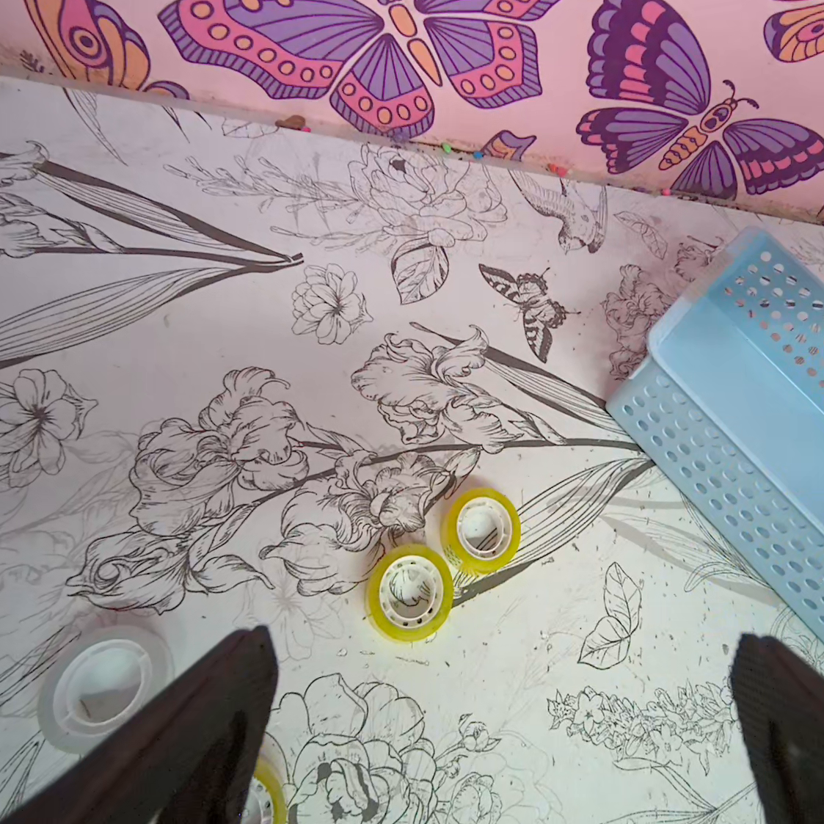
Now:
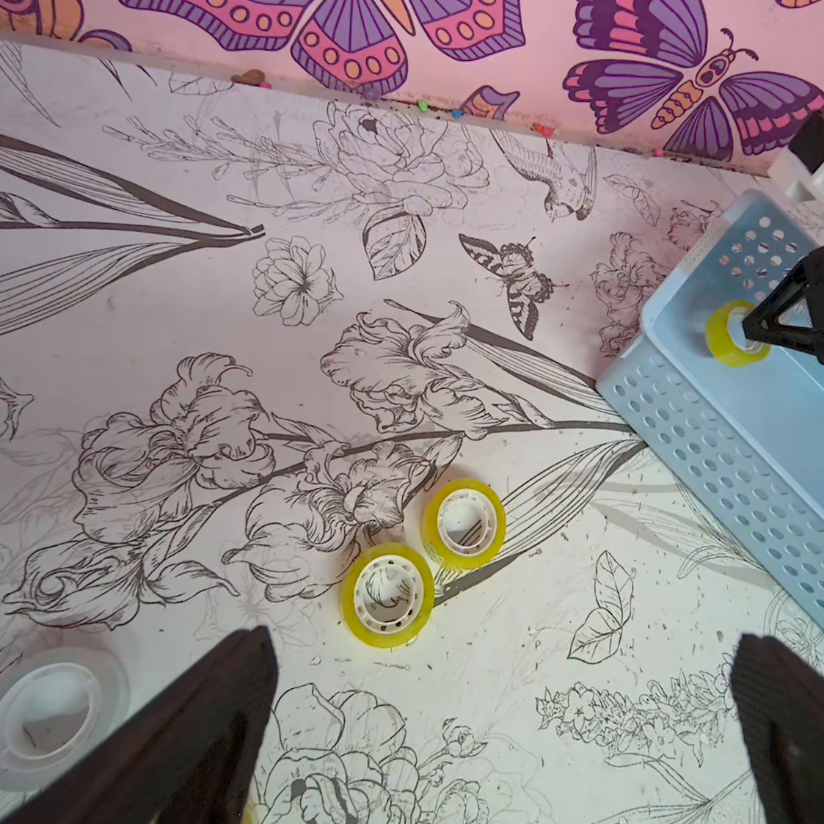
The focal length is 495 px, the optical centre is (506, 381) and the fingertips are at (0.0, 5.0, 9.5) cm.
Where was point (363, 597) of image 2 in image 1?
[386, 595]
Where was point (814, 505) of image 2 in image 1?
[813, 520]
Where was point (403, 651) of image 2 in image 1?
[423, 647]
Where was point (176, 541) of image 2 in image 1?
[219, 536]
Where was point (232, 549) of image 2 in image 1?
[269, 546]
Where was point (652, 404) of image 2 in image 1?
[659, 423]
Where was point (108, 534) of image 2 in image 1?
[159, 527]
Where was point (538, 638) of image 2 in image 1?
[549, 642]
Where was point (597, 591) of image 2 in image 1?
[606, 600]
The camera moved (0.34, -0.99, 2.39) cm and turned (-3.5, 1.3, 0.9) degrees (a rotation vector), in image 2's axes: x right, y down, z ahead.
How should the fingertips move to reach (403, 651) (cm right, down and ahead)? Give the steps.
Match in image 1: (423, 647)
Lens distortion: small
With the camera's turn undone = (423, 647) rotated by (3.5, -1.3, -0.9) degrees = (418, 611)
Parallax in y = 611 - 651 = -40 px
Pixels from centre = 611 - 381 = 230 px
Depth = (focal length · move down - pixels from centre · move ahead) / parallax = (495 · (-0.99) - 230 · 2.39) / (-40) = (-490.05 - 549.7) / (-40) = -1039.75 / (-40) = 26.0 cm
Right of the camera ≈ -5.4 cm
Down from the camera ≈ 13.3 cm
From the fingertips = (right, down, depth) - fingertips = (-5.4, 13.3, 26.0) - (0.0, 5.0, 9.5) = (-5.4, 8.3, 16.5) cm
Between the fingers? no
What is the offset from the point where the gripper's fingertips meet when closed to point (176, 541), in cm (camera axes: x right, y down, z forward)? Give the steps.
Match in image 1: (219, 536)
Lens distortion: small
With the camera's turn undone = (219, 536) rotated by (3.5, -1.3, -0.9) degrees = (211, 510)
Parallax in x = 211 - 176 = 35 px
Pixels from centre = 211 - 506 = -295 px
Depth = (focal length · move right - pixels from centre · move ahead) / parallax = (495 · 0.34 - (-295) · 2.39) / 35 = (168.3 - (-705.05)) / 35 = 873.35 / 35 = 25.0 cm
Right of the camera ≈ -16.7 cm
Down from the camera ≈ 7.6 cm
From the fingertips = (right, down, depth) - fingertips = (-16.7, 7.6, 25.0) - (0.0, 5.0, 9.5) = (-16.7, 2.6, 15.5) cm
Between the fingers? no
